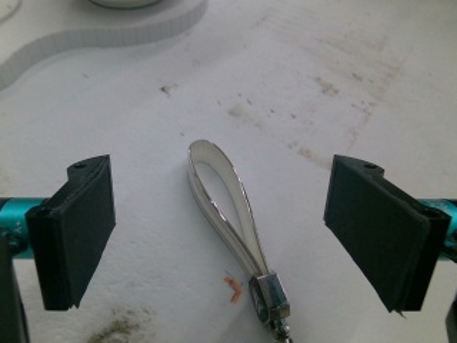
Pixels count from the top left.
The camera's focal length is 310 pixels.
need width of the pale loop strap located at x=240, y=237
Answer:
21 millimetres
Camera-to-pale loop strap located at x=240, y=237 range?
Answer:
134 millimetres
